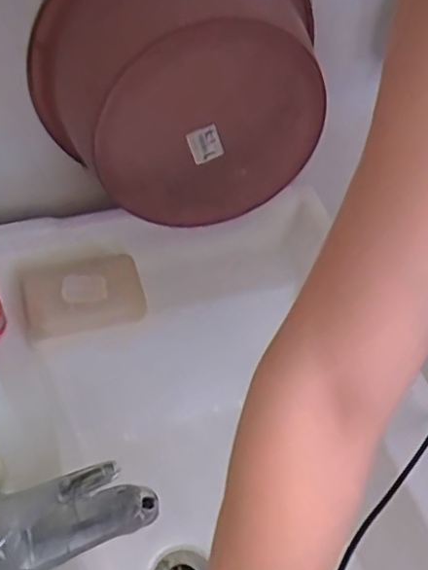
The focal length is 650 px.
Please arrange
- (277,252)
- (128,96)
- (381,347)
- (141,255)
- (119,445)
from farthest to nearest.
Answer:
(277,252)
(141,255)
(119,445)
(128,96)
(381,347)

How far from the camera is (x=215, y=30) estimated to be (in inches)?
24.30

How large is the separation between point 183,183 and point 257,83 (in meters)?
0.127

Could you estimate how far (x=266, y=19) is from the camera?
2.196 feet

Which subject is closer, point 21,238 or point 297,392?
point 297,392

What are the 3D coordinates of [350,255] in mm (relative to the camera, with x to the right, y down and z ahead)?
(70, -15, 330)

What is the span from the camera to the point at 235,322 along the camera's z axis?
71.8 cm

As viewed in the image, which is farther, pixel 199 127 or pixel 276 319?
pixel 276 319

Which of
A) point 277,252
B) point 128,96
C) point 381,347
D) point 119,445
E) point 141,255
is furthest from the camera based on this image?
point 277,252

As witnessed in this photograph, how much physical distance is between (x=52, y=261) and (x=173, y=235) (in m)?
0.135

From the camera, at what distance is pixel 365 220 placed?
32.4 cm

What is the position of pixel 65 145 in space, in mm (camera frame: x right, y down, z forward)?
(-172, -162, 771)

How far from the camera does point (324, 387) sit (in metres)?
0.335

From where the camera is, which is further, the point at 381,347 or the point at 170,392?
the point at 170,392

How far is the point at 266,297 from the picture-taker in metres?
0.735

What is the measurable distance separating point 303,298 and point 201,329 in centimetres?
35.3

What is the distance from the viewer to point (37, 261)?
692 millimetres

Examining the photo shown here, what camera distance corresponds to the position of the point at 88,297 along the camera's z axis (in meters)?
0.657

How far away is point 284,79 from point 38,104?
0.886ft

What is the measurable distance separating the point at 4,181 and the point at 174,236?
0.926 ft

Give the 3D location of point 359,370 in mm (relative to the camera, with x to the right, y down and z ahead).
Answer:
(74, 43, 329)

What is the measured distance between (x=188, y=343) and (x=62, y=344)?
13.2cm

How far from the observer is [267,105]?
0.674 metres
